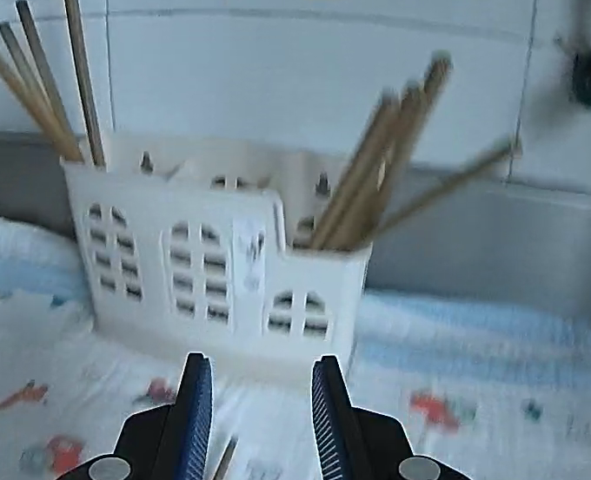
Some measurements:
- What's the camera's distance to the point at (175, 326), in inches?
= 13.7
- The point at (204, 21) and the point at (175, 326): distance, in inches?
= 9.1
- By what amount is the point at (24, 347) deeper than the point at (208, 222), in inches?
= 2.5
